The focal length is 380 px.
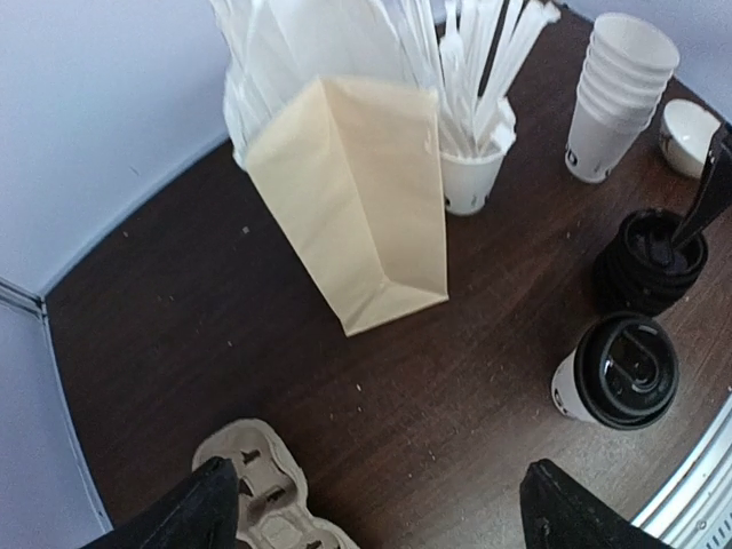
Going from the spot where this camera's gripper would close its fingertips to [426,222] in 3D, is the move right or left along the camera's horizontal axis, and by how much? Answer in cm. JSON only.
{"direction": "right", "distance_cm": 3.1}

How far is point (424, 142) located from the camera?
0.549 feet

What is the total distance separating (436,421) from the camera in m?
0.345

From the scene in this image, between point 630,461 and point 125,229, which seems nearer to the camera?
point 630,461

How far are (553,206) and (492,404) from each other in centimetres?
23.7

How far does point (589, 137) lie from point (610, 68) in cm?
9.6

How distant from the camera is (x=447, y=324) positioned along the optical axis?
0.378m

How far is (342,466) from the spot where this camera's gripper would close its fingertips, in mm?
276

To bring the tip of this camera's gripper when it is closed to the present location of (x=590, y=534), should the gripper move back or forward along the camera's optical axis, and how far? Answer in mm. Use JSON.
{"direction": "back", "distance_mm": 35}

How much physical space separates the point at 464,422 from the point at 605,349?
15.9cm

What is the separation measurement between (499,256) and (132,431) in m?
0.473

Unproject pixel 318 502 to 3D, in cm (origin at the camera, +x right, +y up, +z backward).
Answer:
(-5.5, -20.8, -32.8)

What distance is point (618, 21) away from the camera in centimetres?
26.4

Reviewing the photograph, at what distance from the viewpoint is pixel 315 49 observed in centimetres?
17.7

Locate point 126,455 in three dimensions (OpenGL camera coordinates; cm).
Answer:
(-30.1, -20.4, -36.6)

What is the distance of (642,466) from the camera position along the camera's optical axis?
0.293 m

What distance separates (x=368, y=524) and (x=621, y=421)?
0.240 meters

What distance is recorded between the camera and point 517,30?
265 mm

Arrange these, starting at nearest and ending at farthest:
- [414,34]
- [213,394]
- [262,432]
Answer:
[414,34], [262,432], [213,394]

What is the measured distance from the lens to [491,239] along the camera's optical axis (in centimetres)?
40.6

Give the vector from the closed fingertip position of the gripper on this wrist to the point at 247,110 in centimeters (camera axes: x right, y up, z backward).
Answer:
(-6.3, 13.7, -7.2)

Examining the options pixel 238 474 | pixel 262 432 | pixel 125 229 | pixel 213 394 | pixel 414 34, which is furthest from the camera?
pixel 125 229

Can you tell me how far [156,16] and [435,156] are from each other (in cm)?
44.1

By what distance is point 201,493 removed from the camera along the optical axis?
0.075 metres

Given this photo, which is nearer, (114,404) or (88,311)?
(114,404)

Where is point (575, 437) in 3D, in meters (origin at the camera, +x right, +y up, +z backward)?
(0.192, -0.146, -0.317)
